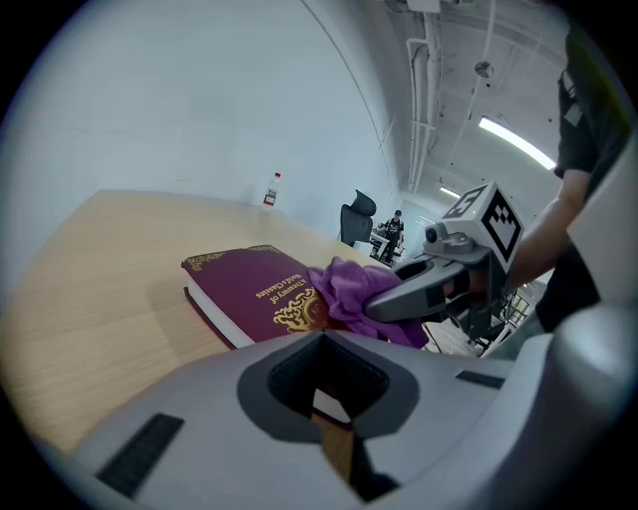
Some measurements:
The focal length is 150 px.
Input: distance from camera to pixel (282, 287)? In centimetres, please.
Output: About 16.3 centimetres.
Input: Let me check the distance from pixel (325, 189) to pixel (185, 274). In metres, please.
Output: About 1.547 metres.
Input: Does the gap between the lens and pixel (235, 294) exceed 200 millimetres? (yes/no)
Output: No.
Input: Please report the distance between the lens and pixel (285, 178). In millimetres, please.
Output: About 1048 millimetres.
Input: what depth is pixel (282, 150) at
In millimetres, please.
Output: About 893 millimetres.
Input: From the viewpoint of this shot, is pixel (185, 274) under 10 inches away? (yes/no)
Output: Yes.
